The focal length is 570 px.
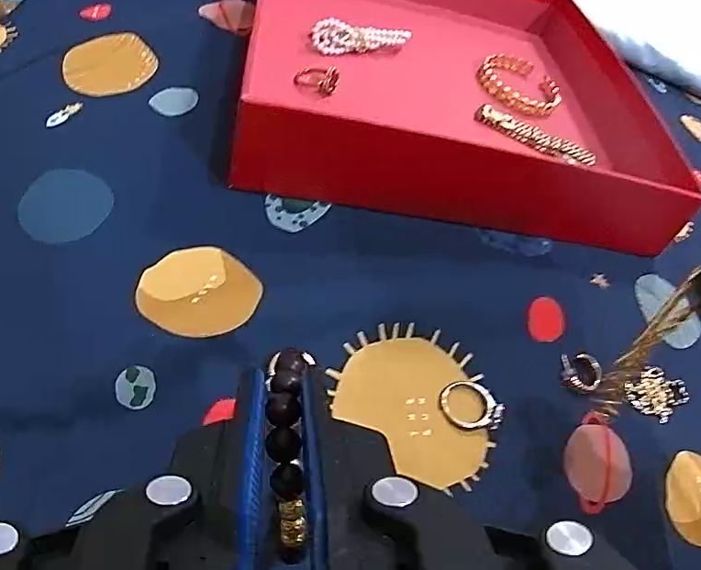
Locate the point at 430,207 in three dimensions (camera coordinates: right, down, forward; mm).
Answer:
(36, -34, 251)

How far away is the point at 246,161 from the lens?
22.6cm

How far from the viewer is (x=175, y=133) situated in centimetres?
25.2

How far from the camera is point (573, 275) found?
0.853ft

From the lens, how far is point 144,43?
0.290 metres

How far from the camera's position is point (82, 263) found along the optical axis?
0.198 meters

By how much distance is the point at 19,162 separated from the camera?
218 millimetres

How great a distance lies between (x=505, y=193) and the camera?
9.60 inches

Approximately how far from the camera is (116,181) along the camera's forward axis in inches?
8.94

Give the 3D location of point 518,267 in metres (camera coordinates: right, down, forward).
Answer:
(0.078, -0.007, 0.254)

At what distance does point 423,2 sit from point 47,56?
28.0 cm

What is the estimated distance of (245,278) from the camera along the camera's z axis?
0.215 meters

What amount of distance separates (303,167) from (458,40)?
22.0cm

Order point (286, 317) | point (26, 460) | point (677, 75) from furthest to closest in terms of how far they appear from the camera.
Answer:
point (677, 75), point (286, 317), point (26, 460)

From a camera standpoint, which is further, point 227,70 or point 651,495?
point 227,70

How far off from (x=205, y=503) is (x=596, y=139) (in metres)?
0.352

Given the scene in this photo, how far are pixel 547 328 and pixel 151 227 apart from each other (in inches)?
6.85

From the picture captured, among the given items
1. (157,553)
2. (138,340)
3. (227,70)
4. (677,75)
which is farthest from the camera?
(677,75)

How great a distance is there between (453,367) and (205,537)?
0.153m

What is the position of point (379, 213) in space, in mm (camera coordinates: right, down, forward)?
(13, -32, 254)

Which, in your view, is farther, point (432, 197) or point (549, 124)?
point (549, 124)

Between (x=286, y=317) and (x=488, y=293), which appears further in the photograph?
(x=488, y=293)

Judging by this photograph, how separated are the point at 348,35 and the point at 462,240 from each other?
15.6cm
